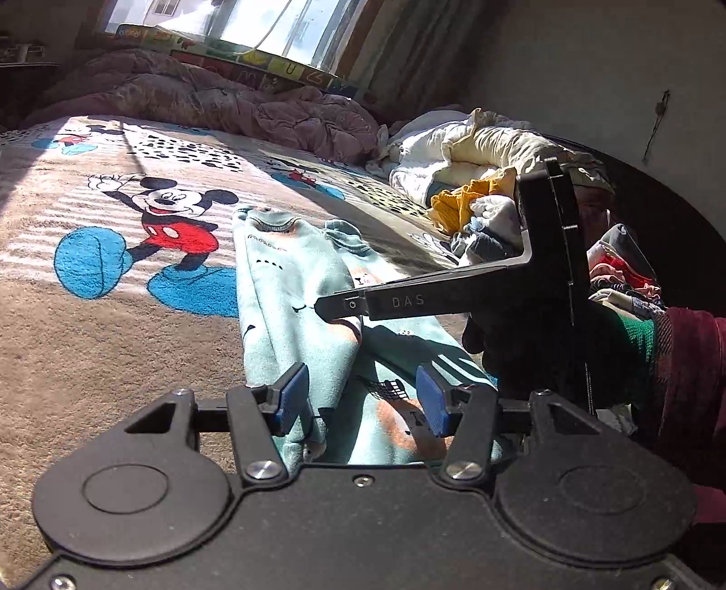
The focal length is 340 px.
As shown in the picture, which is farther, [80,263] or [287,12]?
[287,12]

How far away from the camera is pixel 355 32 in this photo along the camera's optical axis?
1449mm

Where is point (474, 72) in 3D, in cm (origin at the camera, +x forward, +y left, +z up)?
(173.5, -69.5, 138.8)

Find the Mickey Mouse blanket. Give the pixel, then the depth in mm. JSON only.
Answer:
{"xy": [113, 327], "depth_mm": 176}

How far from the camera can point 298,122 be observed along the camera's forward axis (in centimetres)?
138.5

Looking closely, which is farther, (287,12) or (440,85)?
(440,85)

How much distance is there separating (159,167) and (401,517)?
64.8 centimetres

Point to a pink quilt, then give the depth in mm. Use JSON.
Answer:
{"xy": [204, 95], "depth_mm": 1131}

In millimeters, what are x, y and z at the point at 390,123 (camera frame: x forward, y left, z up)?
(1731, -145, 944)

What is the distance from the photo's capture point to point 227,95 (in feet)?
3.94

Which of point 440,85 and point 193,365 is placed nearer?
point 193,365

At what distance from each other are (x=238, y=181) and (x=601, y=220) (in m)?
0.94

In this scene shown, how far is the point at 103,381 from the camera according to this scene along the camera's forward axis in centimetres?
14.2

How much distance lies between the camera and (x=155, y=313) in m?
0.21

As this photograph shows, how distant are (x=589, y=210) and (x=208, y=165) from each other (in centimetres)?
101.4

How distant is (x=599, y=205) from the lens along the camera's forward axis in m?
0.83

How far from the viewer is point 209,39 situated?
115.7 centimetres

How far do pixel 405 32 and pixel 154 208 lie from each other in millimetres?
1852

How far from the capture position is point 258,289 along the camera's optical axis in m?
0.25
